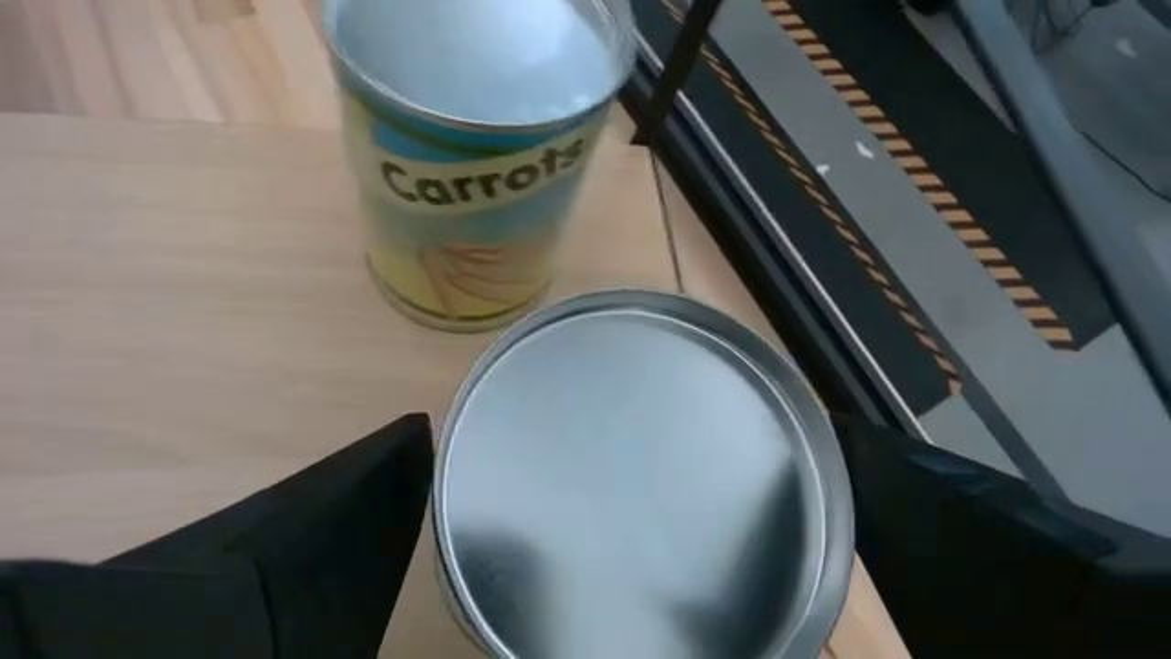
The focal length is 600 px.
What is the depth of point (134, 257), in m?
0.191
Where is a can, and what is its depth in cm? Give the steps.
Location: (644, 515)
Endpoints: (436, 474), (846, 474)
Size in pixels = 846 - 436 = 410 px
Actual size ≈ 6.8 cm
Depth = focal length · actual size / size in pixels = 600 · 6.8 / 410 = 10.0 cm
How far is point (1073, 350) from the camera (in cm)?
151.2
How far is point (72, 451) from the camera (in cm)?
16.4
